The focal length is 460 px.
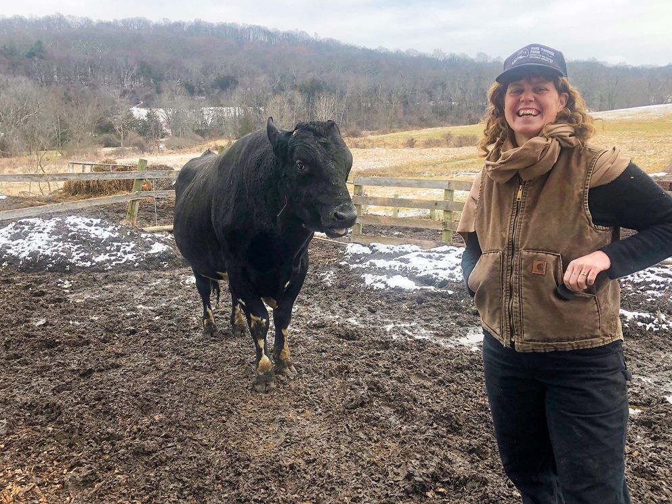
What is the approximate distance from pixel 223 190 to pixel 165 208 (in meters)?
9.91

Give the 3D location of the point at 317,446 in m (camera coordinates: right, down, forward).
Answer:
(-0.13, 1.28, 3.11)

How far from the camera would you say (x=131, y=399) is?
3675mm

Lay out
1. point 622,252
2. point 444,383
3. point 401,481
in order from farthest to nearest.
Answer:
point 444,383 → point 401,481 → point 622,252

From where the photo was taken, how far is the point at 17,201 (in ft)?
47.5

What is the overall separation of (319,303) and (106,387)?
287cm

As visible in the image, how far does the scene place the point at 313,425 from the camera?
3.38 m

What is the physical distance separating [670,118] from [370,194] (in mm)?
65539

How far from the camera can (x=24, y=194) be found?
54.0 feet

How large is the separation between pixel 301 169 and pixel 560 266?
2.09 meters

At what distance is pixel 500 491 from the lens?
2655 millimetres

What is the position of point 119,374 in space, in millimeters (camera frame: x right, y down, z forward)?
(-1936, 1090, 4103)

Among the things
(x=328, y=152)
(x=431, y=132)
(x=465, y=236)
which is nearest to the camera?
(x=465, y=236)

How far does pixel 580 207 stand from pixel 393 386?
2.61 meters

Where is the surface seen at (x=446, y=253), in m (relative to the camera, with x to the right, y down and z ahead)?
(1.88, 0.01, 8.05)

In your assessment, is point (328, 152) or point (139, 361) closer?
point (328, 152)

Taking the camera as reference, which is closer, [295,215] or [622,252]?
[622,252]

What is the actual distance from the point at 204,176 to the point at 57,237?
4.79 meters

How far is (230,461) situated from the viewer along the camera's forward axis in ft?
9.60

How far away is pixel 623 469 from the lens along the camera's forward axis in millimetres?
1614

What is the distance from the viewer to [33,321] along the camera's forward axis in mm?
5320

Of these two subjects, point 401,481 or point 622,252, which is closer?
point 622,252

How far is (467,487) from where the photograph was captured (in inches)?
107
